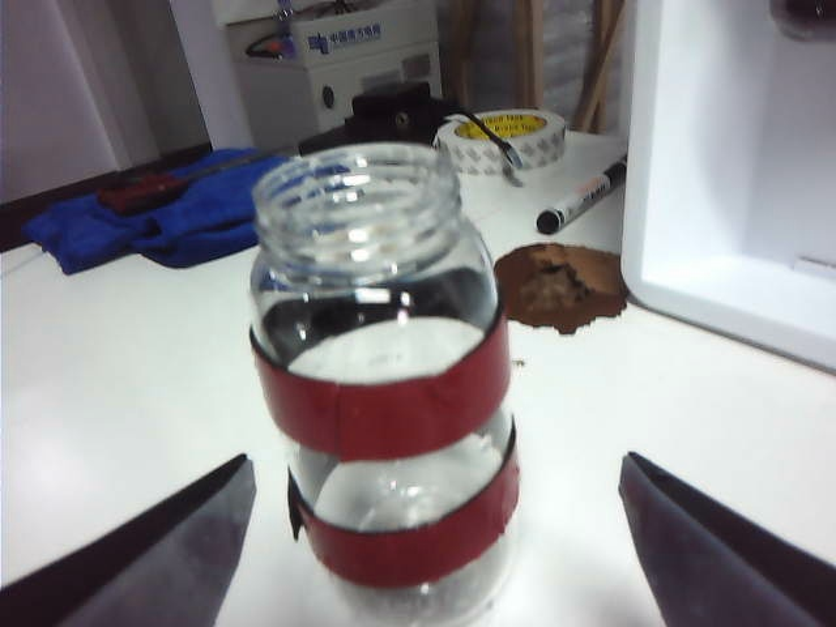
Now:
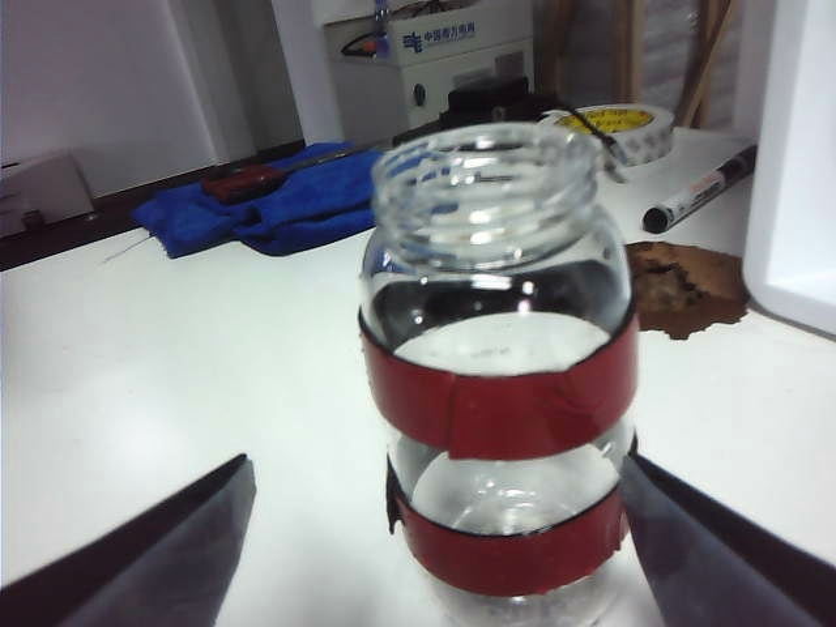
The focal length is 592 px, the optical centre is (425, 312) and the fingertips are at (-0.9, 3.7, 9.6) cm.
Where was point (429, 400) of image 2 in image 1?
[318, 410]
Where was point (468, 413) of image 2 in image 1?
[353, 420]
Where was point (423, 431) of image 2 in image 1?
[315, 440]
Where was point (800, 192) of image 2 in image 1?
[662, 196]
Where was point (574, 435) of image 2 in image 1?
[452, 431]
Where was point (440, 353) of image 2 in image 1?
[327, 365]
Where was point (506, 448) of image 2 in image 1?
[390, 449]
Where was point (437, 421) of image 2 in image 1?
[327, 430]
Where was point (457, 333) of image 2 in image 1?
[342, 345]
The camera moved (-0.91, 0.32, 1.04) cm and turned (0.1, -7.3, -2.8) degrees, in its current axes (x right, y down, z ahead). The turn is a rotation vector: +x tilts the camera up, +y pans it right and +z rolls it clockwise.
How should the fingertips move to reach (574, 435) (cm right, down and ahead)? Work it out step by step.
Same point in image 1: (452, 431)
Lens distortion: small
Without the rotation = (452, 431) rotated by (-0.1, 7.3, 2.8) degrees = (522, 437)
Shift in x = 522 - 574 = -52 px
Pixels from centre = 522 - 425 = 97 px
Depth = (focal length * move right - pixels from centre * move ahead) / shift = (592 * (-0.91) - 97 * 1.04) / (-52) = (-538.72 - 100.88) / (-52) = -639.6 / (-52) = 12.3 cm
Right of the camera = (x - centre x) * depth / focal length = (574 - 425) * 12.3 / 592 = 3.1 cm
Down from the camera = (y - centre y) * depth / focal length = (435 - 312) * 12.3 / 592 = 2.6 cm
From the fingertips = (right, down, depth) - fingertips = (3.1, 2.6, 12.3) - (-0.9, 3.7, 9.6) = (4.0, -1.1, 2.7) cm
Between the fingers? no
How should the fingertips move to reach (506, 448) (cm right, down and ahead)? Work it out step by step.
Same point in image 1: (390, 449)
Lens distortion: small
Without the rotation = (390, 449) rotated by (-0.1, 7.3, 2.8) degrees = (459, 450)
Shift in x = 459 - 506 = -47 px
Pixels from centre = 459 - 425 = 34 px
Depth = (focal length * move right - pixels from centre * move ahead) / shift = (592 * (-0.91) - 34 * 1.04) / (-47) = (-538.72 - 35.36) / (-47) = -574.08 / (-47) = 12.2 cm
Right of the camera = (x - centre x) * depth / focal length = (506 - 425) * 12.2 / 592 = 1.7 cm
Down from the camera = (y - centre y) * depth / focal length = (448 - 312) * 12.2 / 592 = 2.8 cm
From the fingertips = (right, down, depth) - fingertips = (1.7, 2.8, 12.2) - (-0.9, 3.7, 9.6) = (2.6, -0.9, 2.6) cm
Between the fingers? no
